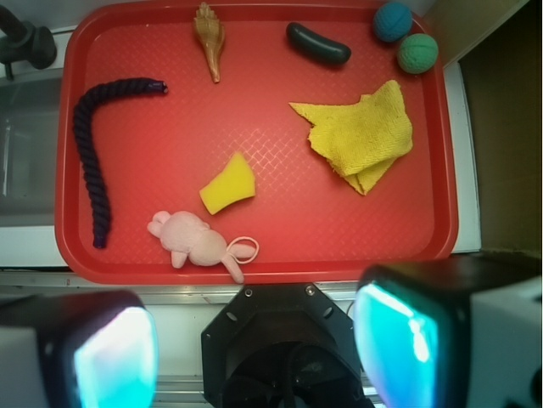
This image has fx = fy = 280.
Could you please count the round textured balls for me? Two balls
Say how far the shell near (209, 38) is from the spot at pixel (170, 247). Reply in plain English. The Euclidean distance from the shell near (209, 38) to the spot at pixel (170, 247) measures 218mm.
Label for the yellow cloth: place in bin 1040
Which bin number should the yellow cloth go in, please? Bin 1040
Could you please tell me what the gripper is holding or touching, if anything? The gripper isn't holding or touching anything.
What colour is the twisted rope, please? Dark navy blue
